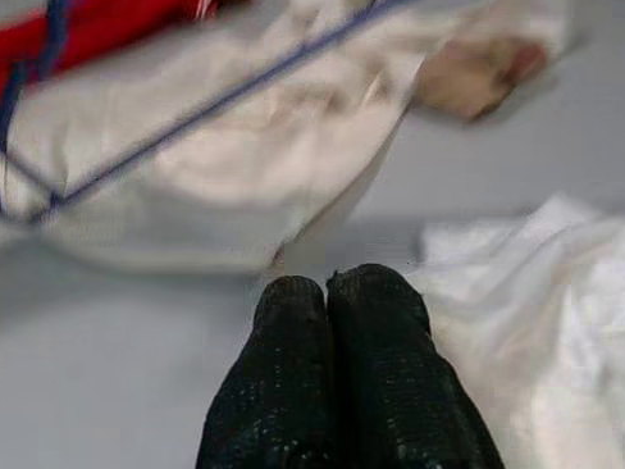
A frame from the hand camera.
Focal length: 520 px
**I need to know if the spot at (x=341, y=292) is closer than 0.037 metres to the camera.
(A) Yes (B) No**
B

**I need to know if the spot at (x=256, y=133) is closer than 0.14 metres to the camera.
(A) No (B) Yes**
A

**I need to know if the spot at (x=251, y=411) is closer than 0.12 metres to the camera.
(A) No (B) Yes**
B

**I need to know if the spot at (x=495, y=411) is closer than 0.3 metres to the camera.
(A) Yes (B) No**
A

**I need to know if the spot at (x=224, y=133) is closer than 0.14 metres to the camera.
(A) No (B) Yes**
A

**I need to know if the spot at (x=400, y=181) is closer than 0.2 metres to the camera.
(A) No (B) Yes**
A

